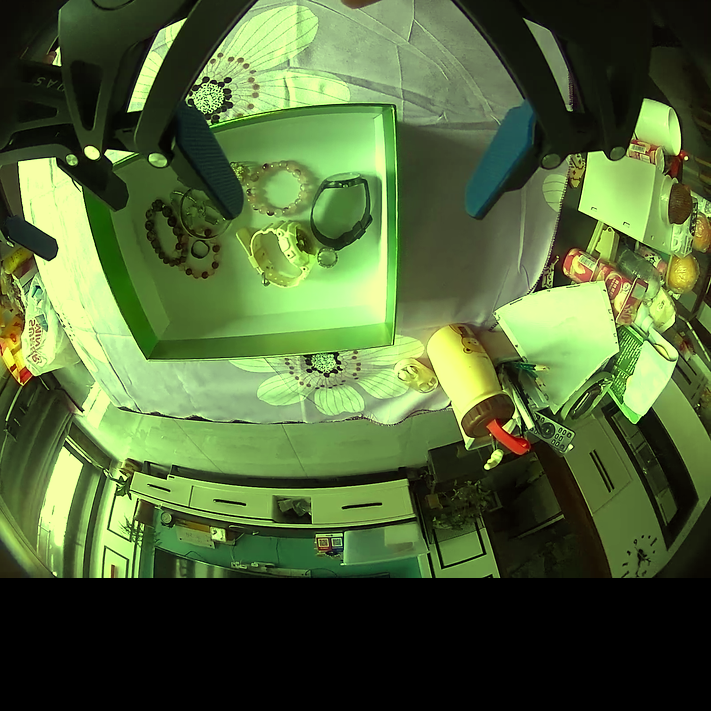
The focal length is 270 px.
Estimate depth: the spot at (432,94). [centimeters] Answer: About 19.9 cm from the camera.
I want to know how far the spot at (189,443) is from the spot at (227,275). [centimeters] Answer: Around 157.2 cm, point to point.
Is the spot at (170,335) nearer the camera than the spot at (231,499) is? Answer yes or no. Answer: yes
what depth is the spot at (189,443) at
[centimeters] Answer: It's about 123.3 cm away.
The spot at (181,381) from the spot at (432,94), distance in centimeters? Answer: Around 49.9 cm.
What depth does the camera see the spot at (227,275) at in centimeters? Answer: 27.3 cm from the camera.
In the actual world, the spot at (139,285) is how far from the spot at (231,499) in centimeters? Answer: The distance is about 172.6 cm.
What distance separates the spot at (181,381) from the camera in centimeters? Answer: It's 35.3 cm away.
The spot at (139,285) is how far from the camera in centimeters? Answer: Looks like 23.4 cm.
